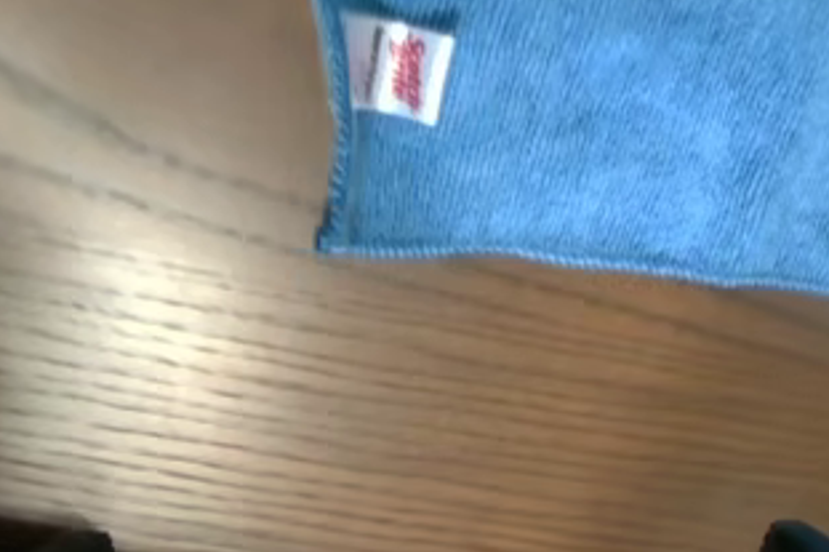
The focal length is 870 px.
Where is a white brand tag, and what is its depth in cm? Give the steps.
Location: (398, 54)
Edges: (346, 58), (443, 79)
Span in pixels = √((443 - 346)² + (79 - 58)²) = 99 px
Physical span ≈ 2.2 cm
Depth = focal length × physical span / span in pixels = 870 × 2.2 / 99 = 19.3 cm
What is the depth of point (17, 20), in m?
0.188
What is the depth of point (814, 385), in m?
0.263
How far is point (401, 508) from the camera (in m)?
0.263
